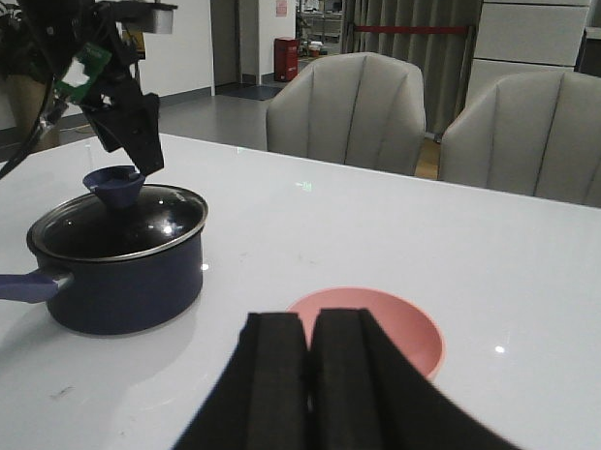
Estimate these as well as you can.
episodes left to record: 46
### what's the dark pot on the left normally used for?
It's normally used for cooking food such as soups or stews.

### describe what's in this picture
A dark lidded pot and a shallow pink dish sit on a white table, with a black gripper part at the upper left and pale chairs behind the table.

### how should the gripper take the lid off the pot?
Grip the knob on top firmly and lift straight up, keeping the lid level so it doesn't catch on the rim.

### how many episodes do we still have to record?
There are 46 episodes left to record.

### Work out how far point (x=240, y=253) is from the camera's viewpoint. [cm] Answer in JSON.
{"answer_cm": 62.9}

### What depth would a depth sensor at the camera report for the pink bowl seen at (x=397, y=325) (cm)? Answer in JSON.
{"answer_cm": 44.3}

